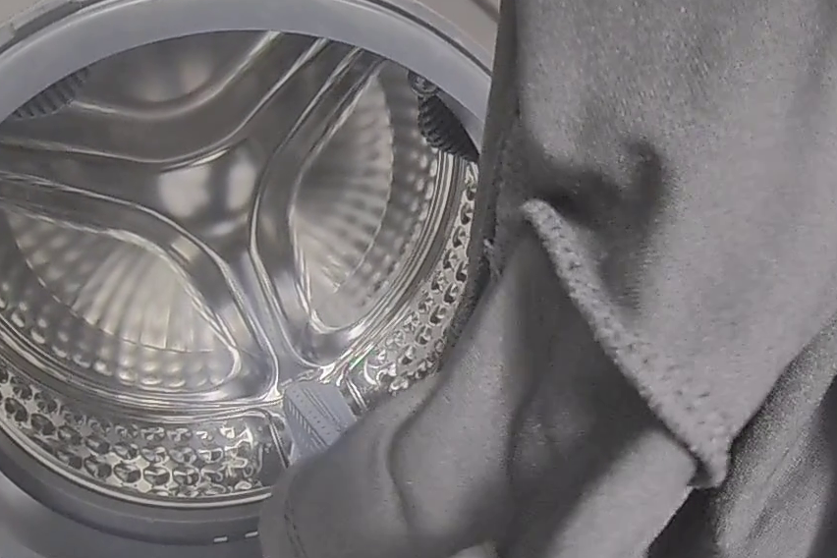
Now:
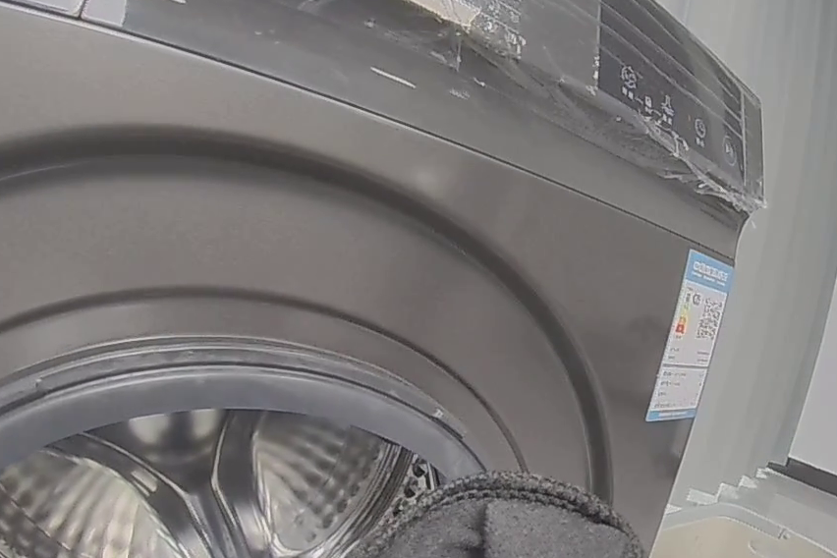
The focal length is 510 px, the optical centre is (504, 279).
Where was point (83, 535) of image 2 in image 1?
[120, 324]
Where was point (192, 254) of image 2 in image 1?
out of view
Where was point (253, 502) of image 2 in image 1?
[293, 275]
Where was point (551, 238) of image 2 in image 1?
out of view
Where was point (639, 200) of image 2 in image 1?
out of view
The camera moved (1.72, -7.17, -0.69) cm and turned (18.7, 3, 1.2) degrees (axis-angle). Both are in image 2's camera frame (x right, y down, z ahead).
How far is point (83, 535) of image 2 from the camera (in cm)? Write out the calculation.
Same point in image 1: (120, 324)
Lens distortion: too large to triangulate
Estimated depth ≈ 36.0 cm
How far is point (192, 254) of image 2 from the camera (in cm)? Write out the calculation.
Same point in image 1: out of view, so can't triangulate
Estimated depth ≈ 15.2 cm
